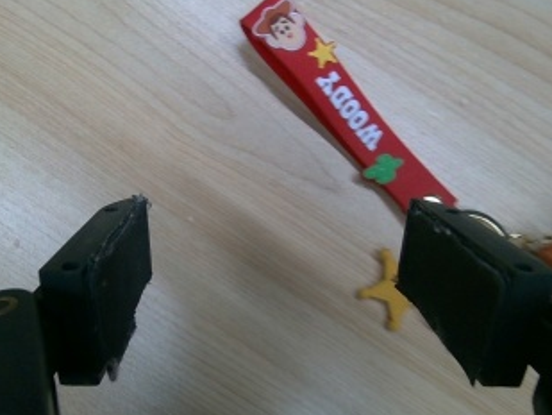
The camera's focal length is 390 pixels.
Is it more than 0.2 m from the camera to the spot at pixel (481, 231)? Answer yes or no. No.
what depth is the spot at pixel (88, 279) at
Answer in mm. Estimated at 64 mm.
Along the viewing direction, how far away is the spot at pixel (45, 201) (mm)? The depth is 135 mm.
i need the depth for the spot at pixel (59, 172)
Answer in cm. That's 13.7 cm.
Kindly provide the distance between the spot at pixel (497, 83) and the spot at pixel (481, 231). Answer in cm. Looks like 10.6 cm.
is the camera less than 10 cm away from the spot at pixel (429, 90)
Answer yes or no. No.
